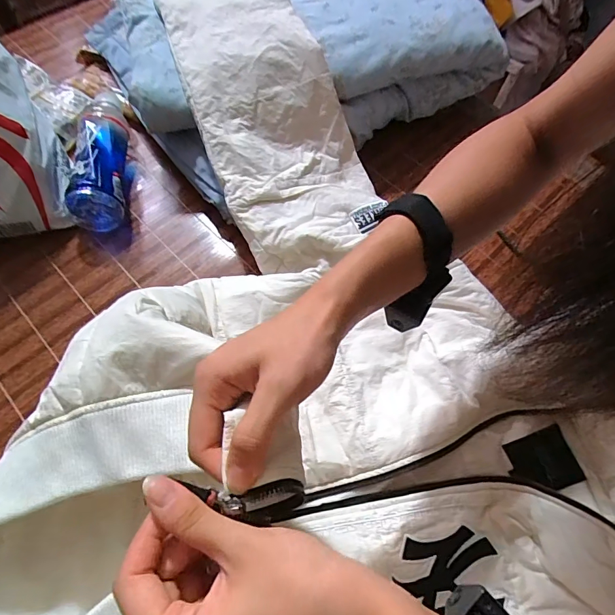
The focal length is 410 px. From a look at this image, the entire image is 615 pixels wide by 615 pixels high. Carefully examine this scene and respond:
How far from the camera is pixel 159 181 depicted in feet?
1.968

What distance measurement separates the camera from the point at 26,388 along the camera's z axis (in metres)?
0.465

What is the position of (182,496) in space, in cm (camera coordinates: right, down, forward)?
(-6.5, 9.7, 21.4)

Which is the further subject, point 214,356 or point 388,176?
point 388,176

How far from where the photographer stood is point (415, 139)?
0.614 metres

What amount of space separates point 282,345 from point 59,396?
231 mm

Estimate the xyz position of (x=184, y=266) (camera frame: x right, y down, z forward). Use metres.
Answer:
(-0.161, -0.053, 0.540)

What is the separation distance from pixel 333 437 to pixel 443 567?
15.5 cm

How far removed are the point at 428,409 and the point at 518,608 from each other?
0.617ft

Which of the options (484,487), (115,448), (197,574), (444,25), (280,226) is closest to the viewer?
(197,574)

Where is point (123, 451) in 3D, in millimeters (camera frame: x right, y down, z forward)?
(-146, 115, 329)

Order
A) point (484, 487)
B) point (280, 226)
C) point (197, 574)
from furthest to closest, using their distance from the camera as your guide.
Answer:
1. point (280, 226)
2. point (484, 487)
3. point (197, 574)

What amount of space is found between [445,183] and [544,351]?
0.235 meters

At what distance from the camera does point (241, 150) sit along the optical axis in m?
0.500

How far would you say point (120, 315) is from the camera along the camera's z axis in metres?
0.352

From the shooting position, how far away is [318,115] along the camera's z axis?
0.521 meters

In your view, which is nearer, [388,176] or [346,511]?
[346,511]

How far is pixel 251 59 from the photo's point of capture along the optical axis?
1.634 ft

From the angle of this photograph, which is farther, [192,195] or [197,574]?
[192,195]

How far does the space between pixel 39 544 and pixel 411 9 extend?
0.735 meters

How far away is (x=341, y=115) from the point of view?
52.2 cm

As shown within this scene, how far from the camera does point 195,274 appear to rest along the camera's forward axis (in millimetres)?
538

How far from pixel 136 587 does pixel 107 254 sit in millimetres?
445
